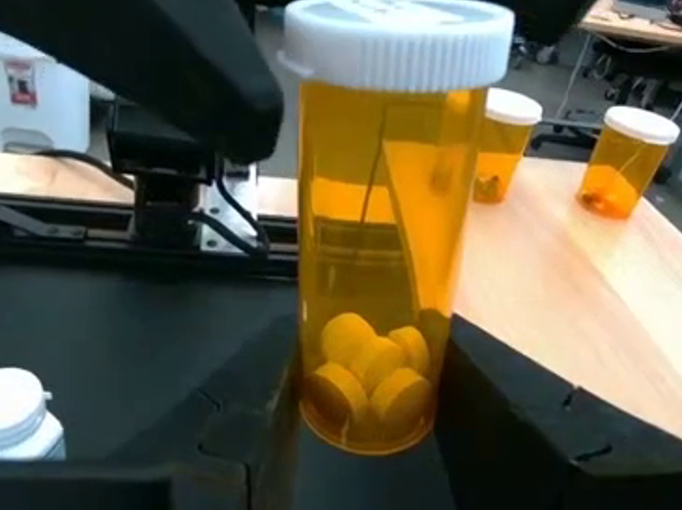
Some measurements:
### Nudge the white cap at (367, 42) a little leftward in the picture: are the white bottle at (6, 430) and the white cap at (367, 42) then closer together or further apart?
Closer together.

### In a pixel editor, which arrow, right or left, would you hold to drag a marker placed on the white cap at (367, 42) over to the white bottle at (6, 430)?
Left.

